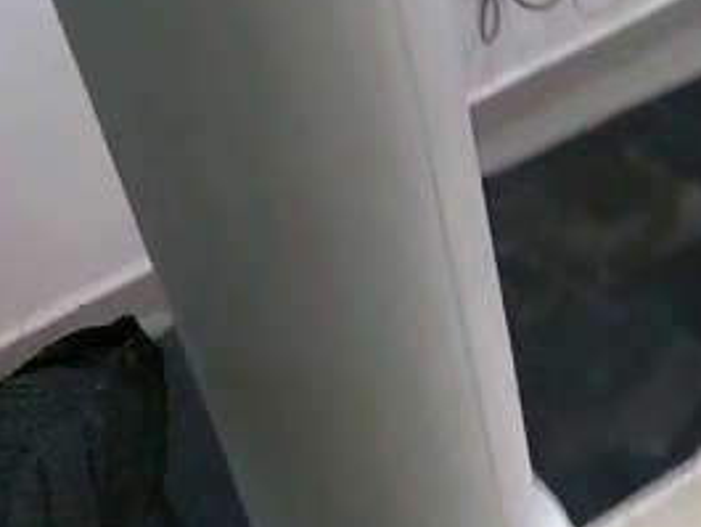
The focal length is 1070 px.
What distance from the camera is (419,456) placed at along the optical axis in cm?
12.7

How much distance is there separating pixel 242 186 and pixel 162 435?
0.025m

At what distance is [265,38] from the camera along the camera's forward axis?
0.096m

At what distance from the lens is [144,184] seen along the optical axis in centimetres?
11.0

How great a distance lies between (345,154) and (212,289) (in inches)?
0.86

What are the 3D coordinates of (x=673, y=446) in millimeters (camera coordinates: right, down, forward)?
(78, 44, 253)

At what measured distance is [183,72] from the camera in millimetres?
99

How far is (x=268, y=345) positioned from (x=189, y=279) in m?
0.011

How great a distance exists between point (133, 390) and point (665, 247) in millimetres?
250

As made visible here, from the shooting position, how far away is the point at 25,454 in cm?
7.7

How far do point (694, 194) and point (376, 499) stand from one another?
0.775 feet

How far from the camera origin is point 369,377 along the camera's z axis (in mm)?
117

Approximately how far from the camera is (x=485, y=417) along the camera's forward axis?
0.432 feet

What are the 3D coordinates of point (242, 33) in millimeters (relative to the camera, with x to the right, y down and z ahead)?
(-10, -21, 96)

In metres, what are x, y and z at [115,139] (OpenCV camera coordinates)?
(-0.024, -0.013, 0.109)

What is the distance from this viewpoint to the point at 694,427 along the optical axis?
0.840 ft

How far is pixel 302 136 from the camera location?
101 mm
